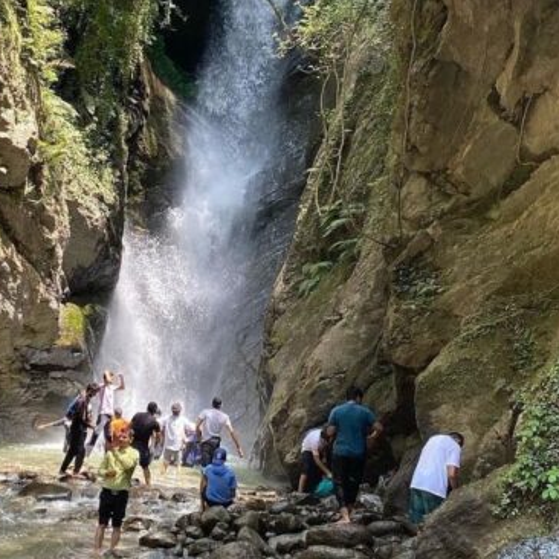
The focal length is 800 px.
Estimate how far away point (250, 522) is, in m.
9.008
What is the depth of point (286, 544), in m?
8.281
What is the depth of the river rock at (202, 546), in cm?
818.0
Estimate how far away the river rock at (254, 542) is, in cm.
832.8
